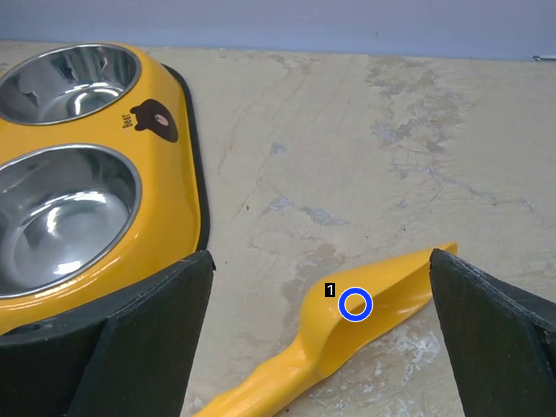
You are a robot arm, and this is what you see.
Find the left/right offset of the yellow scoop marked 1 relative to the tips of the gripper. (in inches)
0.8 inches to the right
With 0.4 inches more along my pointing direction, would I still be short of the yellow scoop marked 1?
yes
